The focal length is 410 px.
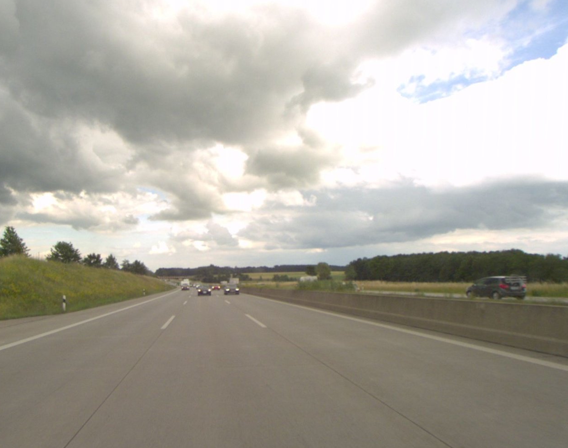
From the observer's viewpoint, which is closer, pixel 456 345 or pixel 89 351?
pixel 89 351

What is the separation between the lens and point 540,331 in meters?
4.32

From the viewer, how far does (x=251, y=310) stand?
74.8 feet

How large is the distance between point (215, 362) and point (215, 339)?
11.5 ft

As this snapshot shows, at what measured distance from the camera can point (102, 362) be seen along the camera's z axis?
26.4 ft

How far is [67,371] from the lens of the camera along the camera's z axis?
7191mm

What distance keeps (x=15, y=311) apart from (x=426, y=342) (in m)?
23.4

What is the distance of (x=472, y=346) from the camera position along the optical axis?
1048 centimetres

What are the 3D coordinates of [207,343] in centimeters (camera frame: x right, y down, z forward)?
(-210, 322, 1068)

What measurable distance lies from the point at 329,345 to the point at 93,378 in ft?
19.3

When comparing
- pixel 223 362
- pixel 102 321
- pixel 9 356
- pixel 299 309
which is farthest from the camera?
pixel 299 309

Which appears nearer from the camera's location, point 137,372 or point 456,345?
point 137,372

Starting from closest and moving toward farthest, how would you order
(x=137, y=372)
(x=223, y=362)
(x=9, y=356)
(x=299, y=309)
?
(x=137, y=372)
(x=223, y=362)
(x=9, y=356)
(x=299, y=309)

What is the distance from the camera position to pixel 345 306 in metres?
19.7

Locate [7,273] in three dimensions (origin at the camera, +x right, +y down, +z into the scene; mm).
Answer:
(-23134, 3895, 30820)

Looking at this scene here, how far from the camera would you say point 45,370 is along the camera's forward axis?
7291 millimetres

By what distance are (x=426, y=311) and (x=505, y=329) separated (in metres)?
8.55

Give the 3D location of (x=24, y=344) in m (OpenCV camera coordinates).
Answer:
(-7.65, 3.47, 10.68)

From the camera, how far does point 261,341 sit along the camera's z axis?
11.1 metres

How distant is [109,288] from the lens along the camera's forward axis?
53.3 m

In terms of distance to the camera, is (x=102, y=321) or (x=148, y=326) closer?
(x=148, y=326)

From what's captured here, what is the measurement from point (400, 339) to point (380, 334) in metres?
1.12

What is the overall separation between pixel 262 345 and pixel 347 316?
855 centimetres
